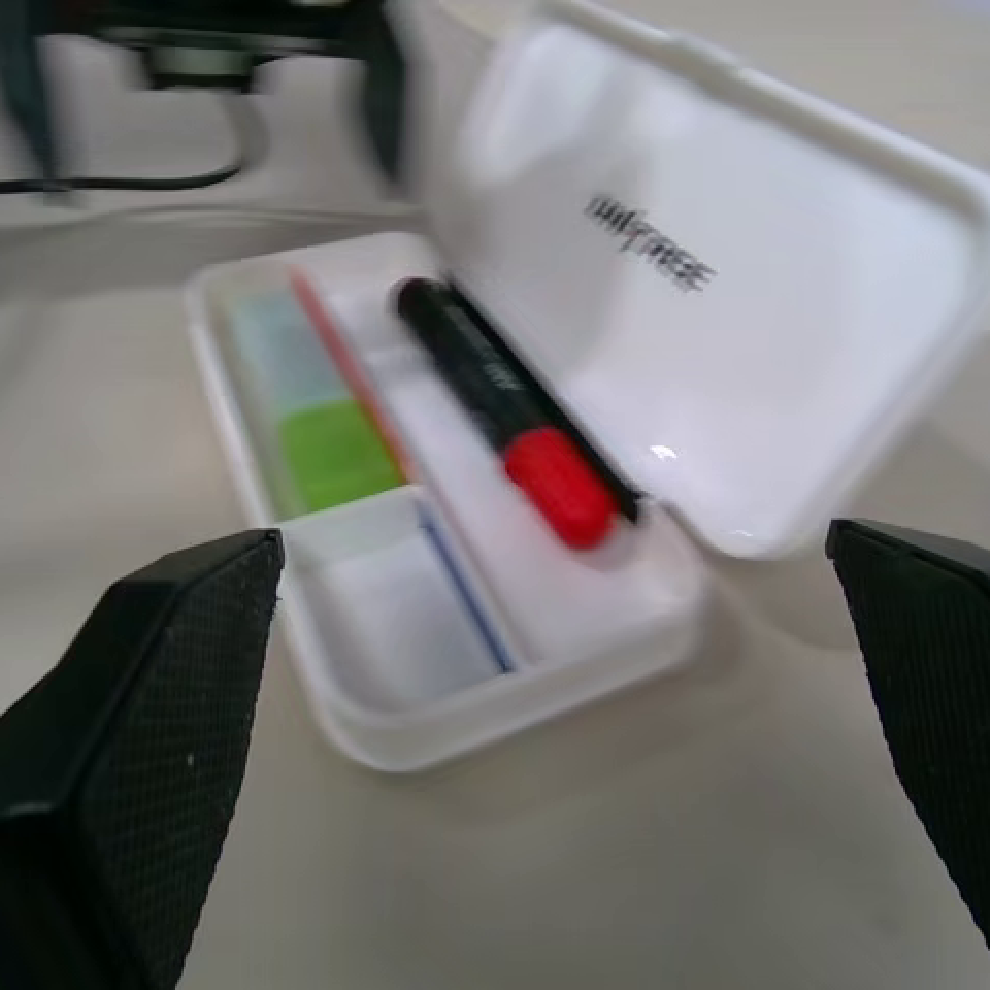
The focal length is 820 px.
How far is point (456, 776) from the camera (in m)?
0.162
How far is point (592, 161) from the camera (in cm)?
23.7
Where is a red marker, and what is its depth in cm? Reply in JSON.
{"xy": [543, 463], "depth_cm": 21.0}
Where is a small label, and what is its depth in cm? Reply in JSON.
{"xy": [617, 217], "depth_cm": 22.7}
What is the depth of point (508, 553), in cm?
20.6
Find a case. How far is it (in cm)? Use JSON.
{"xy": [737, 273], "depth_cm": 19.1}
